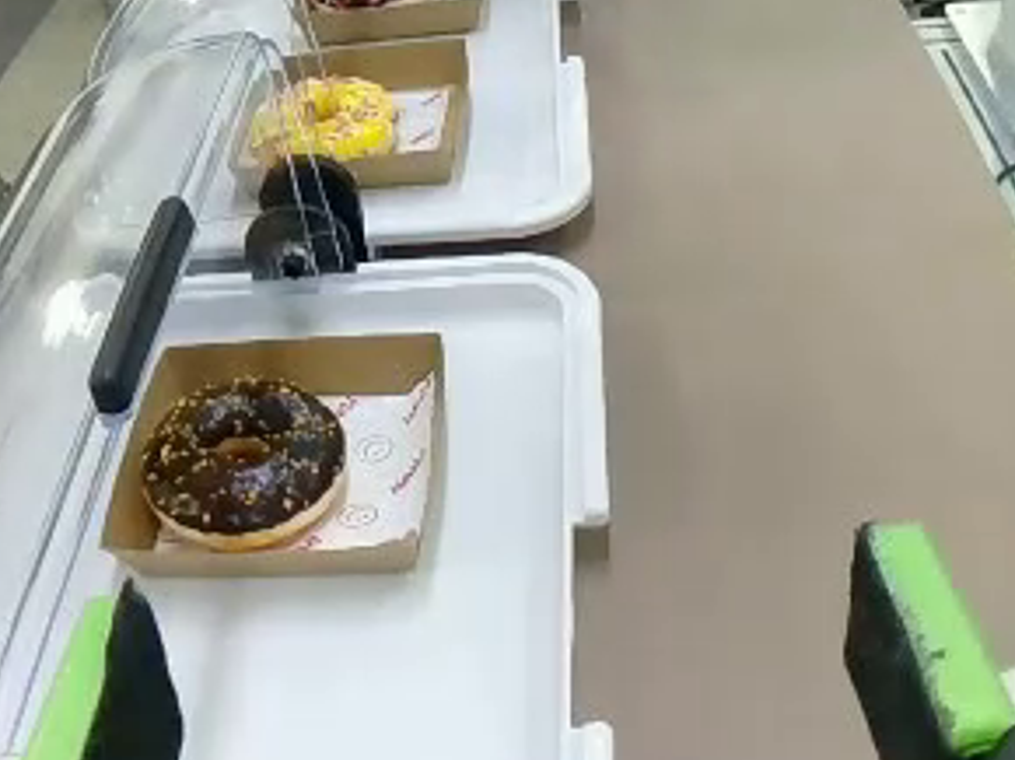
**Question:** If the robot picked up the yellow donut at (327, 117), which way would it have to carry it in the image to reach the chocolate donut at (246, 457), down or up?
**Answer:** Down

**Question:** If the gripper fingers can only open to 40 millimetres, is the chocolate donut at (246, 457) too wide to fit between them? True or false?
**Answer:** True

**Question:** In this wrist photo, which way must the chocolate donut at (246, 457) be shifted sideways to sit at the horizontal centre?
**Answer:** Right

